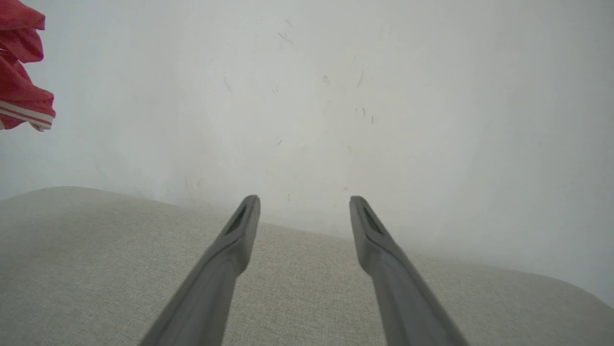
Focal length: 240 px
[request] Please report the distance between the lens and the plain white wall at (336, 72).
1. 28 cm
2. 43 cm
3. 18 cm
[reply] 2. 43 cm
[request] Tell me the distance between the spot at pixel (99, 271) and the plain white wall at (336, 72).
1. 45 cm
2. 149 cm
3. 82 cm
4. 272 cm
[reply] 1. 45 cm
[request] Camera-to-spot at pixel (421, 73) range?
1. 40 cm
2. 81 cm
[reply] 1. 40 cm
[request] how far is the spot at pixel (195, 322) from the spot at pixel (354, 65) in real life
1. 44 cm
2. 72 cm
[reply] 1. 44 cm
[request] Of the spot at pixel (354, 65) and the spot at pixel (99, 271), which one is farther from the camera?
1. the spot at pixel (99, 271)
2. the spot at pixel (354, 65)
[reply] 2. the spot at pixel (354, 65)
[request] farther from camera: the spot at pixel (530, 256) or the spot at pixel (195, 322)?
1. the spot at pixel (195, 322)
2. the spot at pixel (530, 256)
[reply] 2. the spot at pixel (530, 256)
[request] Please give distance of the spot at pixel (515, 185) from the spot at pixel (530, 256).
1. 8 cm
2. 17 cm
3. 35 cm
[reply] 2. 17 cm
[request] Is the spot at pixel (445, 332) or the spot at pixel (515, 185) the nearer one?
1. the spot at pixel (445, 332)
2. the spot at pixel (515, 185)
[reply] 1. the spot at pixel (445, 332)
